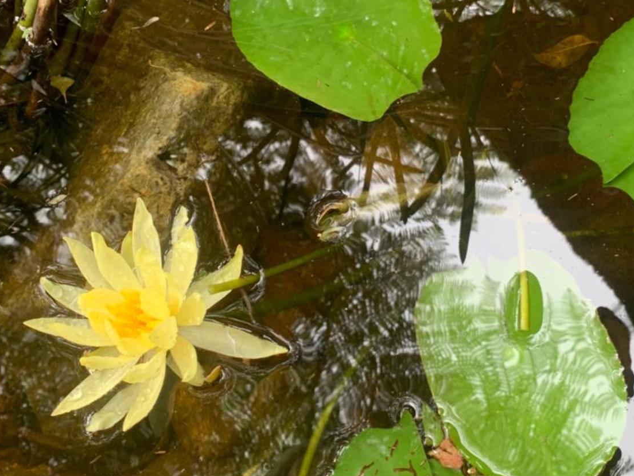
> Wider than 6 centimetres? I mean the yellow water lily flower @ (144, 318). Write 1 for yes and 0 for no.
1
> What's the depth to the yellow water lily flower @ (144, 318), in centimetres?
48.5 centimetres
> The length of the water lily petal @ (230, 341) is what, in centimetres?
5.9 centimetres
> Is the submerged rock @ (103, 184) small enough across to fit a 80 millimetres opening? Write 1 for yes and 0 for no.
0
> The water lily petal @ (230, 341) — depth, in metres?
0.523 metres
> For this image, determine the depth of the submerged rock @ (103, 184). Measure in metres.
0.592 metres
